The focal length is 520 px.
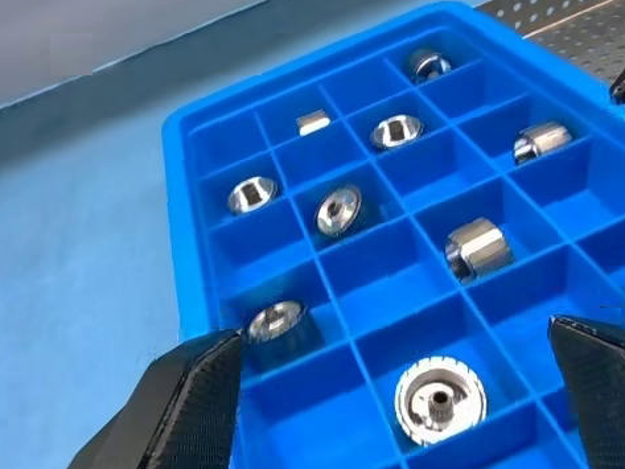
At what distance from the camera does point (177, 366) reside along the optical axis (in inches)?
3.26

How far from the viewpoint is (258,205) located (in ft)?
1.021

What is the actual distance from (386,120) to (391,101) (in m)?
0.014

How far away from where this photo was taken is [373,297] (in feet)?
0.840

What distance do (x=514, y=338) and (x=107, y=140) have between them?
1.318ft

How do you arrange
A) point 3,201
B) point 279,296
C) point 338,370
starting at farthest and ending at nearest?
1. point 3,201
2. point 279,296
3. point 338,370

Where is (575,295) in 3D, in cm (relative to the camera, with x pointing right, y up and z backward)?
(11.5, -2.6, -21.7)

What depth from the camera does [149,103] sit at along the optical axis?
0.516 m

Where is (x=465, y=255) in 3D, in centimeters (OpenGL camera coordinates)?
(6.8, -1.0, -22.8)

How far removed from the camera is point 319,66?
0.362 metres

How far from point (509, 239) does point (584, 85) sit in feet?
0.277

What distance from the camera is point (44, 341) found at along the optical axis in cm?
31.7

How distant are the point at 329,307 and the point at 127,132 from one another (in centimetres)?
31.4

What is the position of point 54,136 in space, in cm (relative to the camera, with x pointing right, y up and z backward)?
(-24.8, 9.4, -52.2)

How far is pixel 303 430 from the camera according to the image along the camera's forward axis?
217 mm

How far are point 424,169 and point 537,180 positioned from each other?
65 mm

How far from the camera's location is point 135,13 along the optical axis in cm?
60.1

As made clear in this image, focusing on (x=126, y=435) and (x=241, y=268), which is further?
(x=241, y=268)

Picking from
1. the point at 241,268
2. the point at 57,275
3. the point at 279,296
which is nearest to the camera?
the point at 279,296

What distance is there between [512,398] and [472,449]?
28mm

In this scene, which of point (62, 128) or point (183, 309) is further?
point (62, 128)

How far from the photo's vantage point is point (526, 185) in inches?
10.06

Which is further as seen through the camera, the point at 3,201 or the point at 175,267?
the point at 3,201
